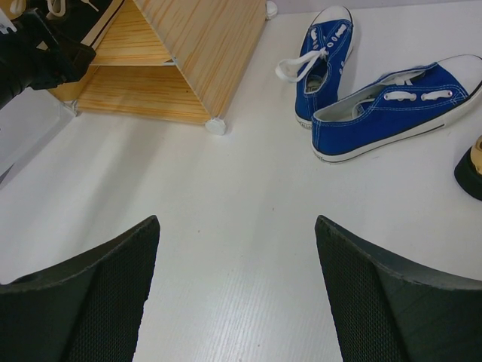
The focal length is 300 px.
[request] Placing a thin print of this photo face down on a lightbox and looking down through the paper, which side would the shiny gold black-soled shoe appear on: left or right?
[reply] left
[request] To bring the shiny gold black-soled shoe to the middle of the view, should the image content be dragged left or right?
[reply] left
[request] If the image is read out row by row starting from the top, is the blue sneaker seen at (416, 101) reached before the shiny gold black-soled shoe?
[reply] yes
